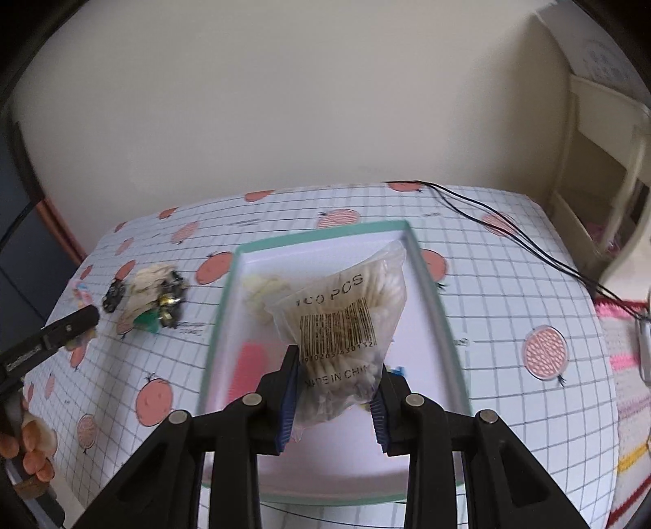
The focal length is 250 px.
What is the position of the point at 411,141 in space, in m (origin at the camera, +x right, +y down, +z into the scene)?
(0.154, -0.275, 0.401)

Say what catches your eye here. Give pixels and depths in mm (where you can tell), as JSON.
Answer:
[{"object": "cream shelf", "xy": [602, 171]}, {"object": "checked tablecloth", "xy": [509, 326], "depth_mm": 215}]

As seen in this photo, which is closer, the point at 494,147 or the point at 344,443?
the point at 344,443

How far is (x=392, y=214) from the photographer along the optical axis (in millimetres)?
363

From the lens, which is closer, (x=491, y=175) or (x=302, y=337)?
(x=302, y=337)

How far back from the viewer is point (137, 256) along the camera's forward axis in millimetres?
444

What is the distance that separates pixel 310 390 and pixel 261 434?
3.6 centimetres

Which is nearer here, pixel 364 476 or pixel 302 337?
pixel 302 337

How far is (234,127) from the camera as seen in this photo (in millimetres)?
427

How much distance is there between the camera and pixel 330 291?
0.121 m

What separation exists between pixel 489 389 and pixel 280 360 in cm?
20.5

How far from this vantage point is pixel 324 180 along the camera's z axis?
0.503 metres

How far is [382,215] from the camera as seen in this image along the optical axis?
364 millimetres

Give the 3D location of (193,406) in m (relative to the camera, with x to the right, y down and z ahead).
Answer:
(-0.145, 0.128, 0.216)

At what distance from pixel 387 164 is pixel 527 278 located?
1.112ft

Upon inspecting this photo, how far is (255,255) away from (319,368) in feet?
0.882

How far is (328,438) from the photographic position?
0.599ft

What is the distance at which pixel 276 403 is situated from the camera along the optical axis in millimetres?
78
